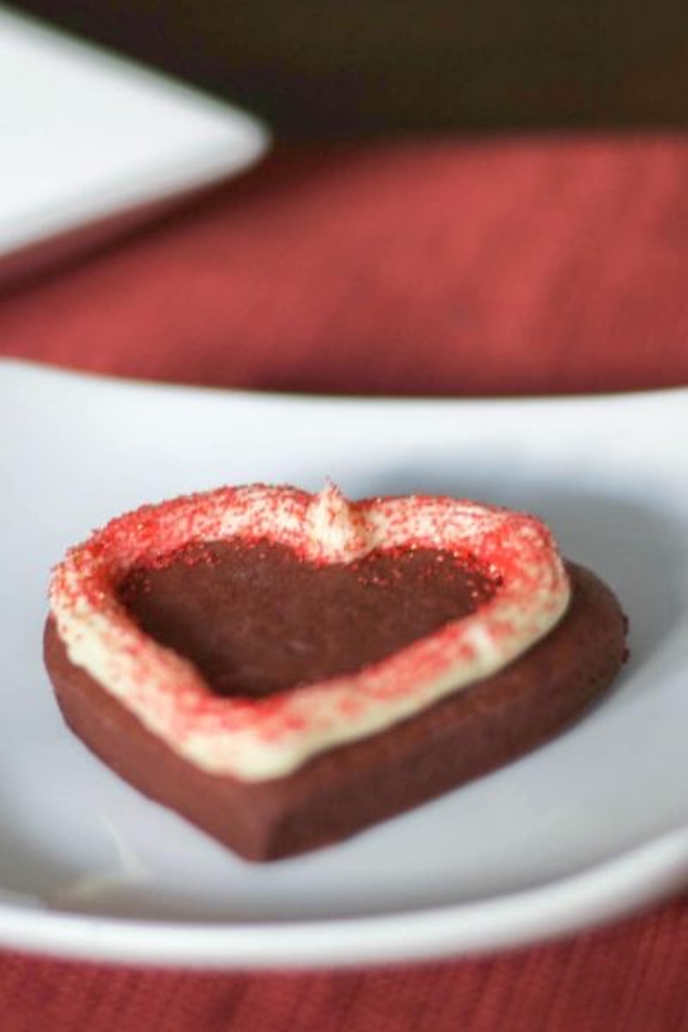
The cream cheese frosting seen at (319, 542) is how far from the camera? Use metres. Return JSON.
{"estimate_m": 0.301}
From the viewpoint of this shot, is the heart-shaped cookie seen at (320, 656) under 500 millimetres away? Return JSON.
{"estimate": true}
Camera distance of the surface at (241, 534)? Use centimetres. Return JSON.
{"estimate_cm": 30.9}
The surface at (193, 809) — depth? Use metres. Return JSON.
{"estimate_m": 0.274}
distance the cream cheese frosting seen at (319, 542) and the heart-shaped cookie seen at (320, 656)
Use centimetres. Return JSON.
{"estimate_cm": 2.3}
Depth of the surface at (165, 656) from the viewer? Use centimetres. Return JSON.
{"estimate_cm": 28.1}
